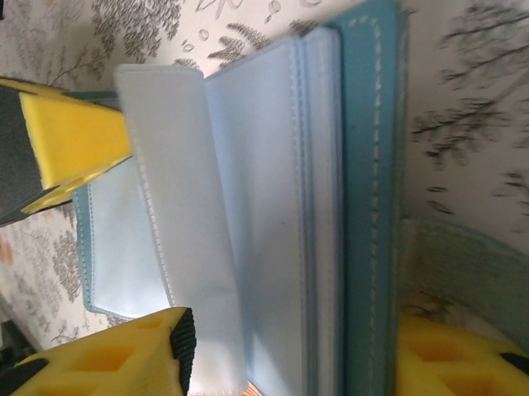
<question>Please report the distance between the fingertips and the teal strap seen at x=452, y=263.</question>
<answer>5.1 cm in a straight line.</answer>
